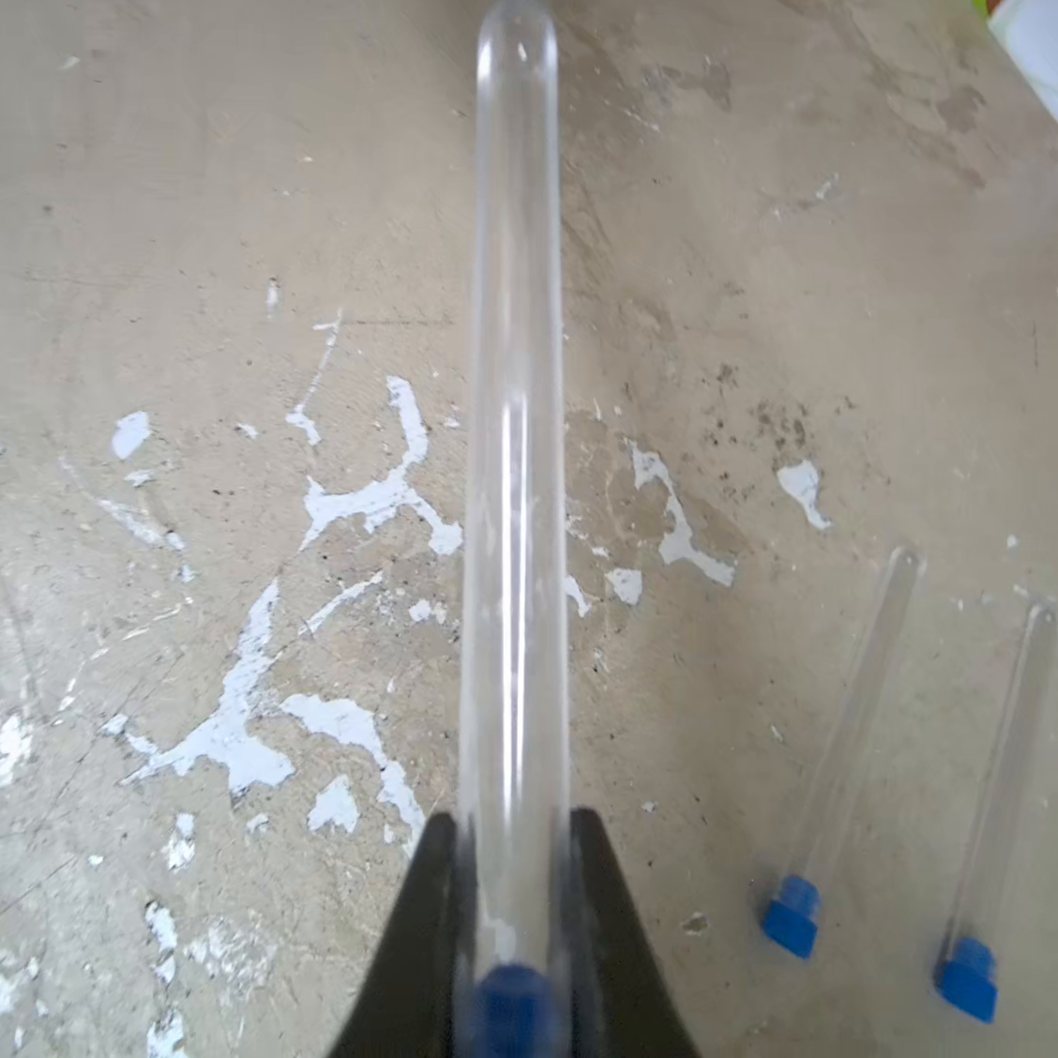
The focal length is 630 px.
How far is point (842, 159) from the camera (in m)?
0.356
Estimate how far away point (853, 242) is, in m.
0.337
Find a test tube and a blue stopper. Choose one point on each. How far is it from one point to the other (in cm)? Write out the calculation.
Test tube: at (790, 923), depth ~ 21.2 cm
Blue stopper: at (965, 974), depth ~ 22.1 cm
Gap in the image plane ~ 6.9 cm
Depth gap = 22.1 - 21.2 = 0.9 cm
Straight-line distance = sqrt(gap in the image plane**2 + depth gap**2) = sqrt(6.9**2 + 0.9**2) = 7.0 cm
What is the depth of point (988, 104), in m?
0.404
